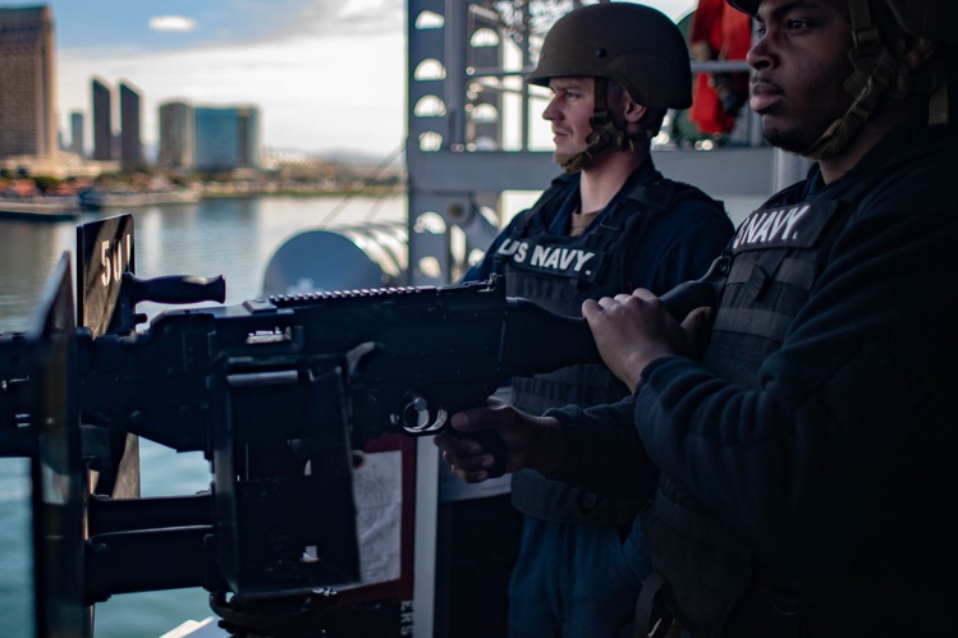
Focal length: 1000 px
As seen in the photo, which lies farther from the camera: the tactical vest at (565, 295) or the helmet chin strap at (871, 81)?
The tactical vest

how big is the tactical vest at (565, 295) lengthwise
Round it.
~0.5 meters

need distance the tactical vest at (565, 295) to the helmet chin strap at (871, 81)
Round it.
~0.6 meters

